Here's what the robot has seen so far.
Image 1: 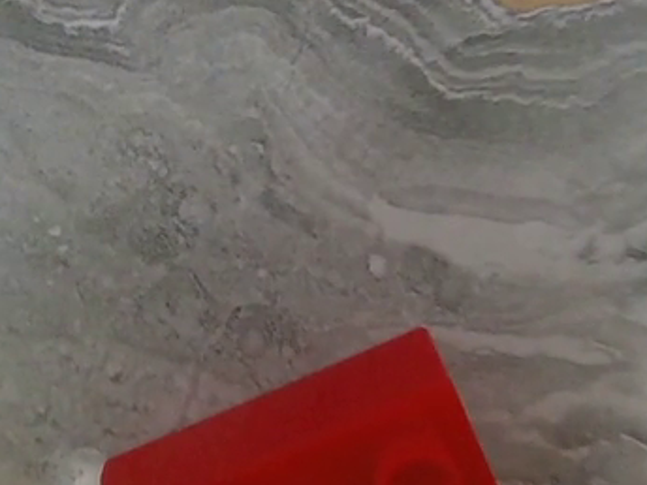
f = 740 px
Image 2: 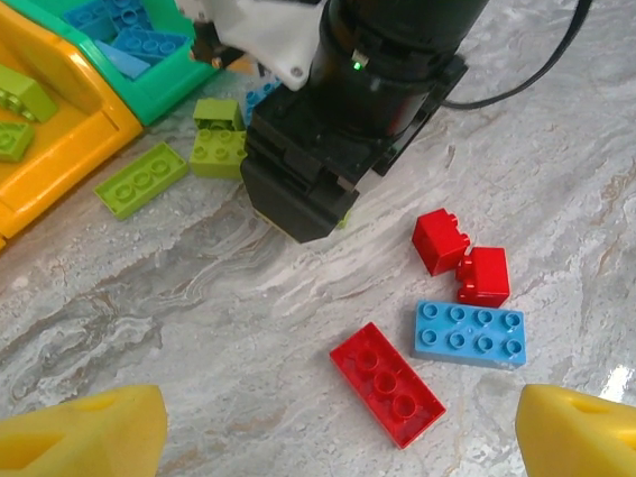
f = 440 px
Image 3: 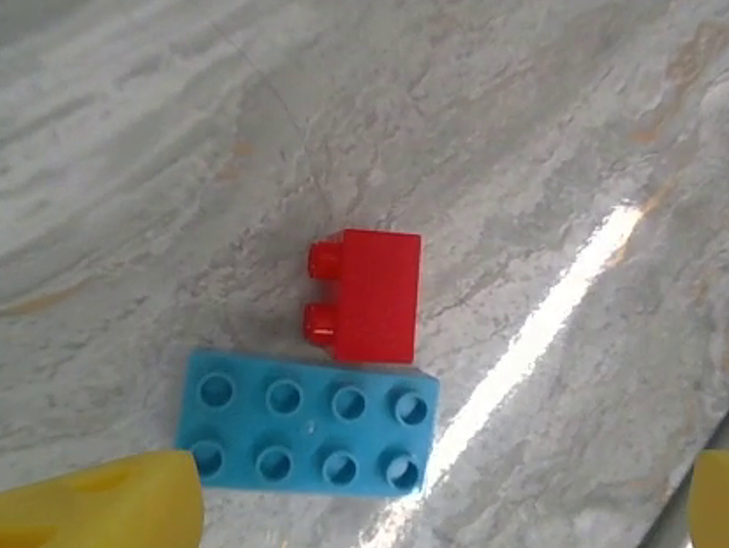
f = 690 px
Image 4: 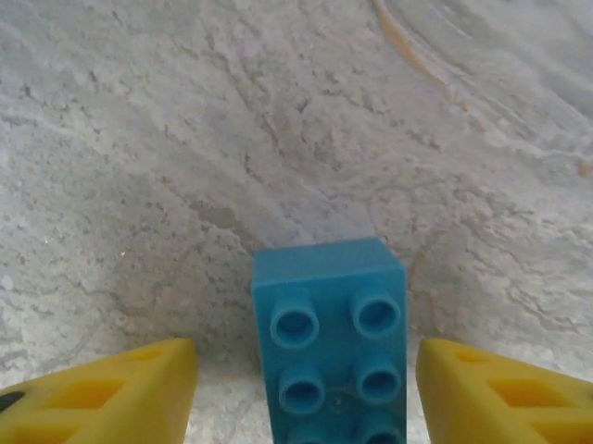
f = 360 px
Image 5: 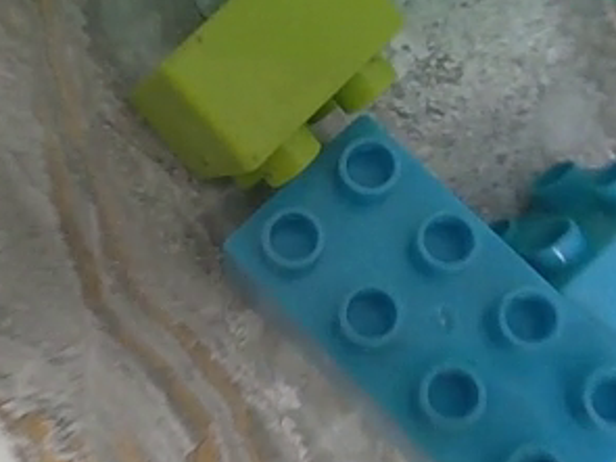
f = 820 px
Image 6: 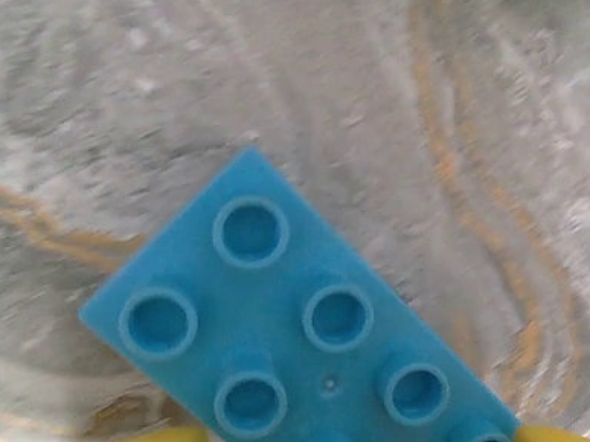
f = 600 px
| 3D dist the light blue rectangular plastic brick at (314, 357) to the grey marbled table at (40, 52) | 60 mm. |
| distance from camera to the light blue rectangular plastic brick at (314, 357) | 80 mm. |
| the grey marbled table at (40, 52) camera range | 91 mm. |
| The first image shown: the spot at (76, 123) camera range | 91 mm. |
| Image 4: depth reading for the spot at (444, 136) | 85 mm. |
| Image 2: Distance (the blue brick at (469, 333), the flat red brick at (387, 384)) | 57 mm. |
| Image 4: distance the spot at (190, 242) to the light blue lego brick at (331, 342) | 40 mm. |
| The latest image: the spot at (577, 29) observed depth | 100 mm. |
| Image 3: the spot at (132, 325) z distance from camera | 187 mm. |
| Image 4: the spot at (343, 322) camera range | 74 mm. |
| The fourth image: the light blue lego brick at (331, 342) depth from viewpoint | 74 mm. |
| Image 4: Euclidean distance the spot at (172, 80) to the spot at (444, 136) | 62 mm. |
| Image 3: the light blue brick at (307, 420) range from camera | 176 mm. |
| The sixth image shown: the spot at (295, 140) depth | 98 mm. |
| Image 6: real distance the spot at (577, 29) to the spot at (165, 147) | 73 mm. |
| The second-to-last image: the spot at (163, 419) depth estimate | 141 mm. |
